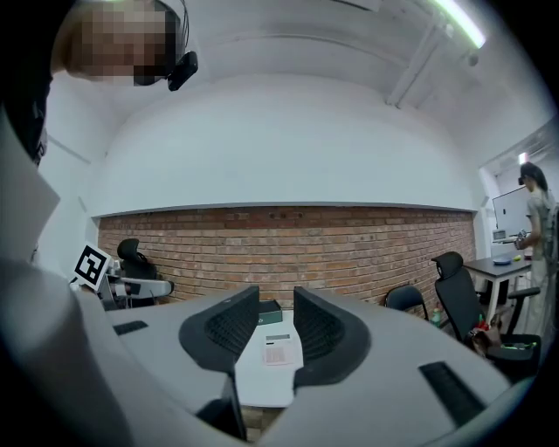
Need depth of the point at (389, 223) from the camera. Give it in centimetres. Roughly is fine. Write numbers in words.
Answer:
eighty-nine centimetres
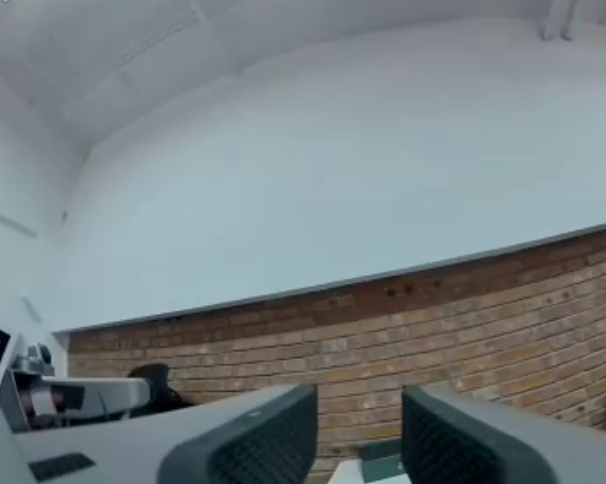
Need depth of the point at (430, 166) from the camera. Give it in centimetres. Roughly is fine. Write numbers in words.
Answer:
one hundred three centimetres
